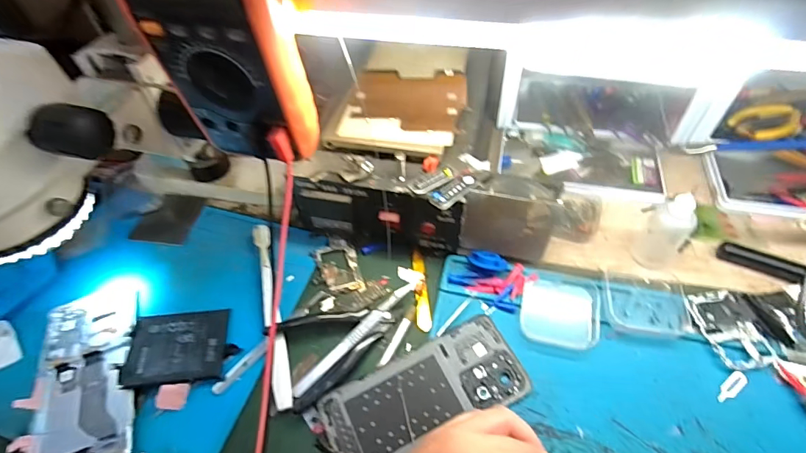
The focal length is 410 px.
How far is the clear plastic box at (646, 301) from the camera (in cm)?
35.8
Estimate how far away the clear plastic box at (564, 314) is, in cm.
35.6
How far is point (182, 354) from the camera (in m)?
0.35
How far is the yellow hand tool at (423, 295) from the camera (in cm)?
39.0
